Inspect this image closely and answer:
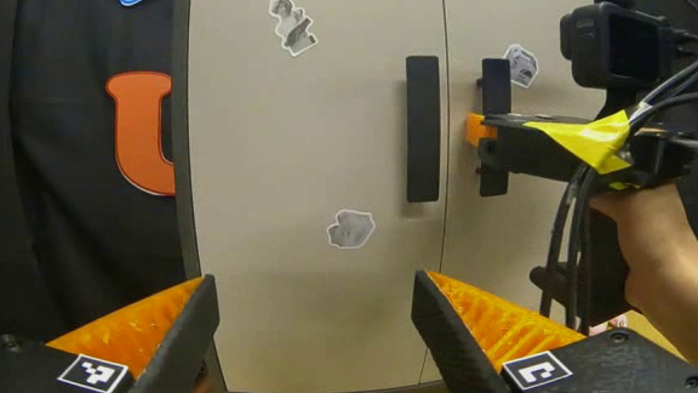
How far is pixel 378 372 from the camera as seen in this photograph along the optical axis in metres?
0.456

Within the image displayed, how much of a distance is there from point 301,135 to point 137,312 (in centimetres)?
25.6

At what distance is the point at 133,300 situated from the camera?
0.825 meters

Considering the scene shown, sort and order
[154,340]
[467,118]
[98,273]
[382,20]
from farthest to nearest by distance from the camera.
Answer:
[98,273], [467,118], [382,20], [154,340]

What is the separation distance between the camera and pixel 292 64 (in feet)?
1.053

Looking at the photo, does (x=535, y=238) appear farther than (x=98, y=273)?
No

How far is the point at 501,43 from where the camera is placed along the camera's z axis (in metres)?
0.339

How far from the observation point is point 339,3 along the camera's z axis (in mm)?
308

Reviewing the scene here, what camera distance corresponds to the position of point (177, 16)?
28.9 centimetres

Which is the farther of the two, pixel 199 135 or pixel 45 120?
pixel 45 120

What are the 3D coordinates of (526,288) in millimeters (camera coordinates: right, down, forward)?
(219, 140, 440)

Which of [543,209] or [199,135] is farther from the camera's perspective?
[543,209]

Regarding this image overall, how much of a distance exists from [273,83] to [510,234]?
311 millimetres

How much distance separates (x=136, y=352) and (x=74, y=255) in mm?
896

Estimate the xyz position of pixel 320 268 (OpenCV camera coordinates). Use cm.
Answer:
(-2.8, 8.5, 39.1)

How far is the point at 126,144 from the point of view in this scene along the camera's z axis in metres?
0.716

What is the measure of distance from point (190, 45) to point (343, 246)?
26.2cm

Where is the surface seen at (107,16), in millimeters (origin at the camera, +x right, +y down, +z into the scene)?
(-530, -415, 633)

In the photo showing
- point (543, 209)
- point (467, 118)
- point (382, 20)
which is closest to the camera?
point (382, 20)

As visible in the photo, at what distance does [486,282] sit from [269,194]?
0.886 feet

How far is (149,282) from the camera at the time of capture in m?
0.815

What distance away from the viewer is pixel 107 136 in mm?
699

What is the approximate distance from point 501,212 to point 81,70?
831mm
